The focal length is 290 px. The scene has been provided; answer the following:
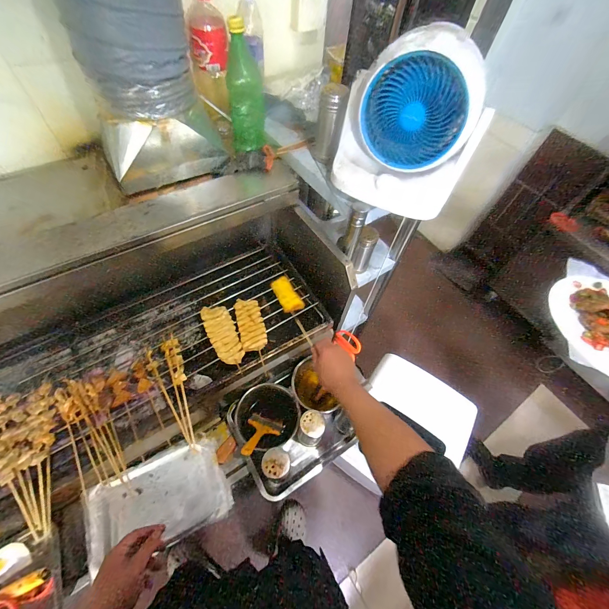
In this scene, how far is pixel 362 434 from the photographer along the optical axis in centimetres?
49.3

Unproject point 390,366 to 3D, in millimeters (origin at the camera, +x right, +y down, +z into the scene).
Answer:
(302, 219, 1009)

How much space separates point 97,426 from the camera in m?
0.60

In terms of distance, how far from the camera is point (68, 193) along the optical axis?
2.198ft

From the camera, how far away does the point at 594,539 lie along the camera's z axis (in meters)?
0.84

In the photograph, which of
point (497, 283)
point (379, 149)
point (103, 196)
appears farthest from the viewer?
point (497, 283)

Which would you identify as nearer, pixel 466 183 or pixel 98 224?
pixel 98 224

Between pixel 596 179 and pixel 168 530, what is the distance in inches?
88.99

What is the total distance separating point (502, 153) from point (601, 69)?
529 mm

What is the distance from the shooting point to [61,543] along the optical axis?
66.3 centimetres

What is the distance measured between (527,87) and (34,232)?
2.23 metres

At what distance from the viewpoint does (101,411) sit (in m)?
0.62

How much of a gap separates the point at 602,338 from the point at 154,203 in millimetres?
987

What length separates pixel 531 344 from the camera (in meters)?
1.92

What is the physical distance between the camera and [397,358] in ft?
3.33

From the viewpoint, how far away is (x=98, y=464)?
592 millimetres

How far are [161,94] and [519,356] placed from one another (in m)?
2.34

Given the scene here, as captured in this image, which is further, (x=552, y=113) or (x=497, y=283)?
(x=497, y=283)

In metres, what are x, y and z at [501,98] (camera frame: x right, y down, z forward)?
(1.142, -1.193, 1.660)

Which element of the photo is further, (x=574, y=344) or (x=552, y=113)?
(x=552, y=113)

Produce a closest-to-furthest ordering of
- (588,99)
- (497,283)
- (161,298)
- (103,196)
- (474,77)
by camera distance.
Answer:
(474,77) < (103,196) < (161,298) < (588,99) < (497,283)

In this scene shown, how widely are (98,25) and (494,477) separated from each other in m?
2.15

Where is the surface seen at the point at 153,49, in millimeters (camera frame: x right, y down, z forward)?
(-275, -464, 526)
